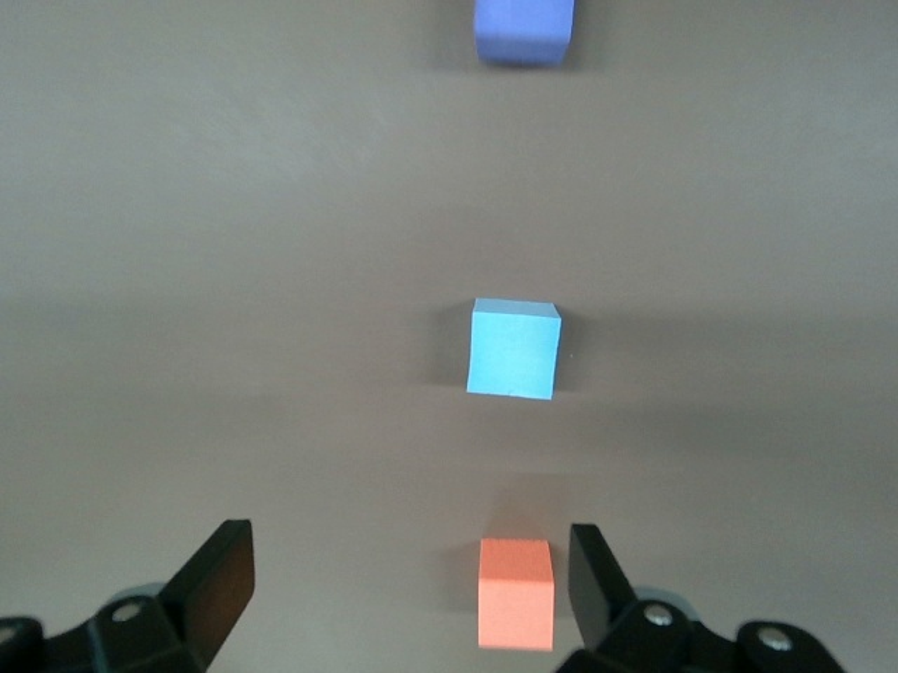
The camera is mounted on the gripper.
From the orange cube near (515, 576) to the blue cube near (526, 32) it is 0.397 m.
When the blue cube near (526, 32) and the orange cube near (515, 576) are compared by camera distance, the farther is the orange cube.
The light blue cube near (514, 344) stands 0.061 m high.
